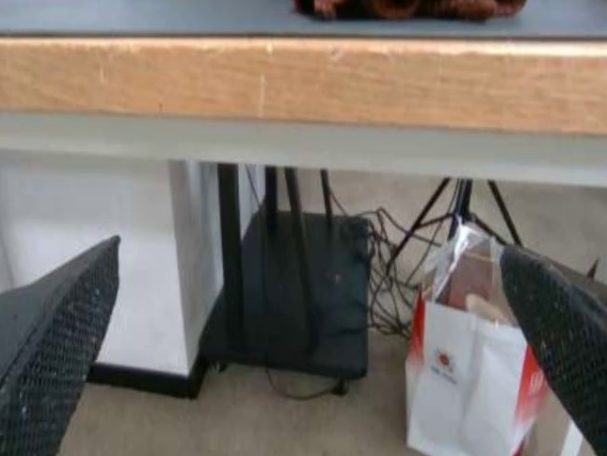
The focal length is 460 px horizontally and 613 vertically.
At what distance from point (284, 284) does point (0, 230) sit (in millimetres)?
742

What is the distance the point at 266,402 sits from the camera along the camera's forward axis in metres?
1.140

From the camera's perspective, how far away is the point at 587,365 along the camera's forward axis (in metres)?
0.093

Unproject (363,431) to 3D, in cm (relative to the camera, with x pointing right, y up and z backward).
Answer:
(13.9, -36.1, -108.9)

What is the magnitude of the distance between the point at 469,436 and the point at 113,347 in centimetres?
84.8

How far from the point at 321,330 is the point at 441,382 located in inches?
12.98

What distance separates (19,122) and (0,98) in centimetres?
1.9

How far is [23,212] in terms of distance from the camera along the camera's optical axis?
1023mm

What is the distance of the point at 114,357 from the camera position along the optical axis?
1.145 metres

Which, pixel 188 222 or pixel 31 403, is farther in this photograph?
pixel 188 222

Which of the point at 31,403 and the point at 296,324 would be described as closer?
the point at 31,403

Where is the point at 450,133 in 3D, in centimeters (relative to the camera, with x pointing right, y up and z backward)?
(5.6, 2.7, -18.0)

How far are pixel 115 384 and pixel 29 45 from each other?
1.129m

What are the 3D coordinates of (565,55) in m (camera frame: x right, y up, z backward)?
(0.087, 0.043, -0.160)

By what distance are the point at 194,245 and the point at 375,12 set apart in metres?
0.953

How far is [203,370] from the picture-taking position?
46.92 inches

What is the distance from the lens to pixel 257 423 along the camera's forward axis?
110.0 cm

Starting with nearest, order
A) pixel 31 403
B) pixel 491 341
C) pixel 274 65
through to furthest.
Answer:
1. pixel 31 403
2. pixel 274 65
3. pixel 491 341

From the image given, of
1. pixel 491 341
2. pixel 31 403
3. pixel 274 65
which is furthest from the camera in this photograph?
pixel 491 341

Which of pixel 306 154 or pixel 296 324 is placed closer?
pixel 306 154

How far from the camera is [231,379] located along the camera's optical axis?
1190 millimetres

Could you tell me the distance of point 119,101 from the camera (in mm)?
186

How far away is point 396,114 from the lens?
17.3 centimetres
